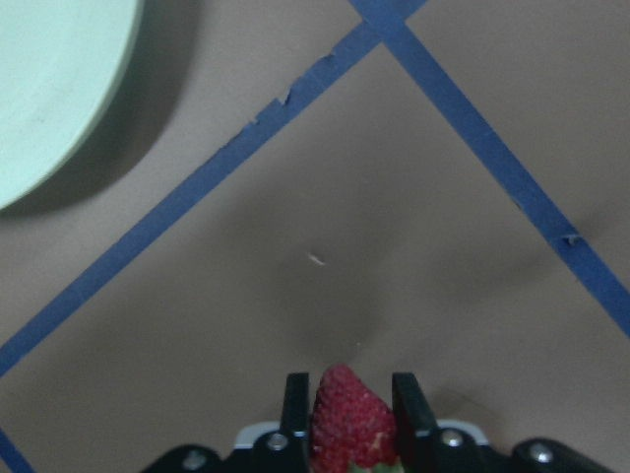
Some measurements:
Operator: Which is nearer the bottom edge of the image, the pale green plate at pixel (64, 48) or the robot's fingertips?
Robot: The robot's fingertips are closer to the bottom edge than the pale green plate at pixel (64, 48).
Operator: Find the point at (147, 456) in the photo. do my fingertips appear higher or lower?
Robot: The fingertips are higher in the photo.
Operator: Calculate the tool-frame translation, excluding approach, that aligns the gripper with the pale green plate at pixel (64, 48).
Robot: The gripper should go 104 millimetres to the left and 125 millimetres up.
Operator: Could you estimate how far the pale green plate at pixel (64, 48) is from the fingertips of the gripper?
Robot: Close to 163 millimetres.
